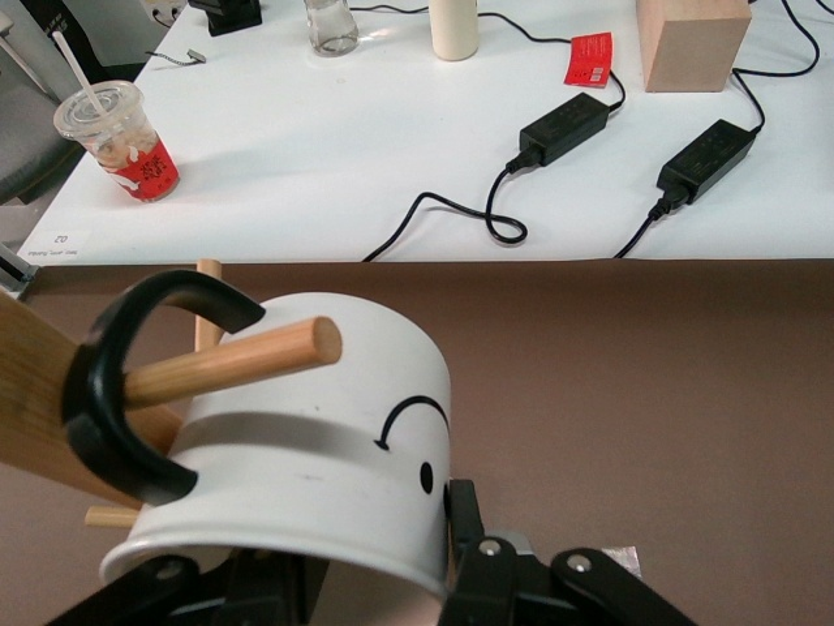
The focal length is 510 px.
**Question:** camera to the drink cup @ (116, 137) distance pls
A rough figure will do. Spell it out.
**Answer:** Five hundred seventy-six millimetres.

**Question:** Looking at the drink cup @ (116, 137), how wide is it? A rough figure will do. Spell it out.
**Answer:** Eighty-five millimetres.

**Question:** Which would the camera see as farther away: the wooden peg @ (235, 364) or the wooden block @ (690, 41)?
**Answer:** The wooden block.

